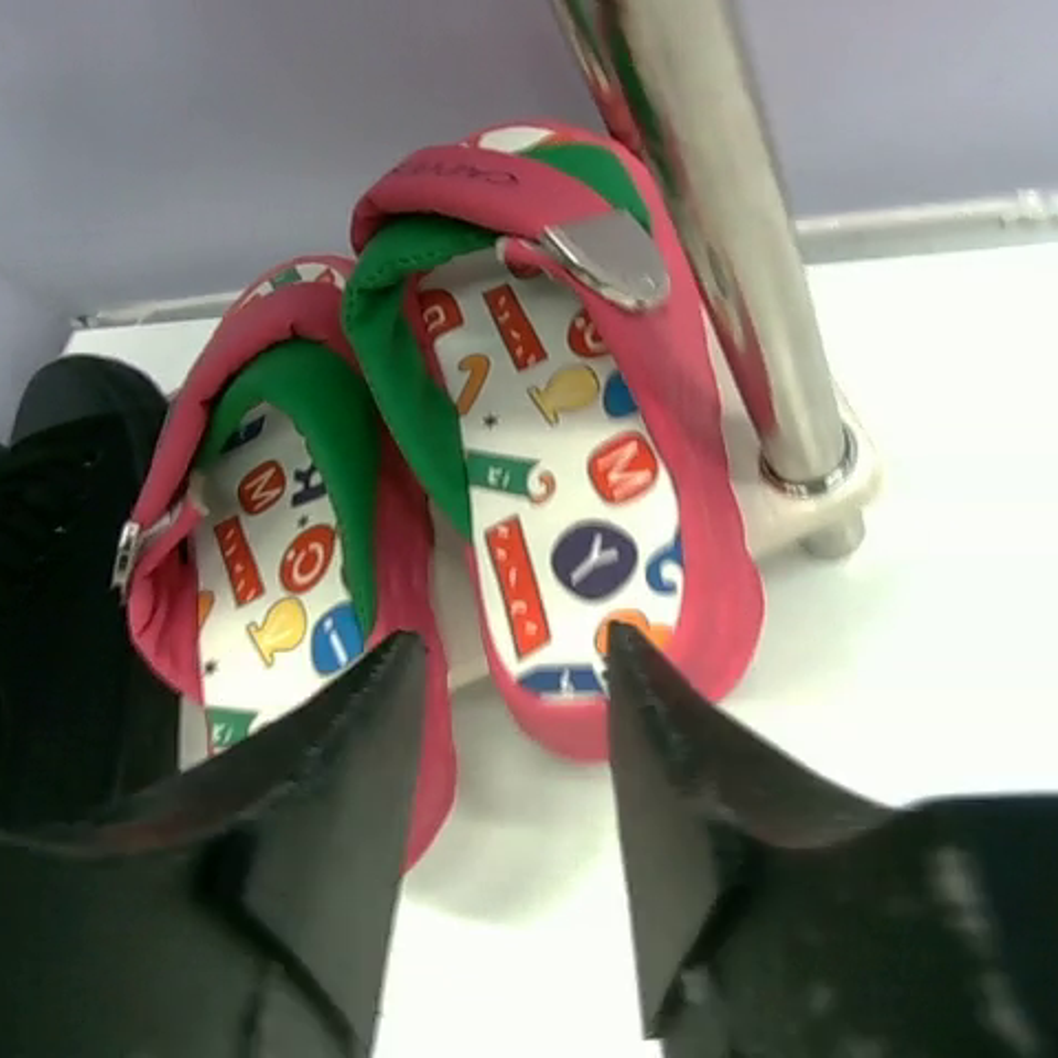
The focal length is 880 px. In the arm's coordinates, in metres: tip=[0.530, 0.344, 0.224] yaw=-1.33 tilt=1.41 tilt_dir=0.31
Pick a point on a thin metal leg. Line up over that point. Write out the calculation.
Thin metal leg: pixel (664, 67)
Spot straight below the gripper: (752, 839)
Error right in the picture ≈ 0.046 m (measured parallel to the ground, though from here the point appears left of the landing spot)
Error up in the picture ≈ 0.076 m
Picture right, in the arm's axes = (cos(yaw), sin(yaw)) = (cos(-1.33), sin(-1.33)) = (0.238, -0.971)
Picture up, in the arm's axes = (-sin(yaw), cos(yaw)) = (0.971, 0.238)
Move = error right × picture right + error up × picture up = 0.046 × (0.238, -0.971) + 0.076 × (0.971, 0.238) = (0.085, -0.027) m
Target = tip + move = (0.530, 0.344) + (0.085, -0.027) = (0.615, 0.317) m
Distance to move = √(0.085² + (-0.027)²) = 0.089 m
Lined up before the move (within 0.02 m)? 0.089 ≥ 0.02, so no
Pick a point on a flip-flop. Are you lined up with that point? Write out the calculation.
Flip-flop: pixel (527, 329)
Spot straight below the gripper: (752, 839)
Error right in the picture ≈ -0.034 m
Error up in the picture ≈ 0.152 m
Picture right, in the arm's axes = (cos(yaw), sin(yaw)) = (cos(-1.33), sin(-1.33)) = (0.238, -0.971)
Picture up, in the arm's axes = (-sin(yaw), cos(yaw)) = (0.971, 0.238)
Move = error right × picture right + error up × picture up = -0.034 × (0.238, -0.971) + 0.152 × (0.971, 0.238) = (0.140, 0.069) m
Target = tip + move = (0.530, 0.344) + (0.140, 0.069) = (0.670, 0.413) m
Distance to move = √(0.140² + 0.069²) = 0.156 m
Lined up (within 0.02 m)? 0.156 ≥ 0.02, so no
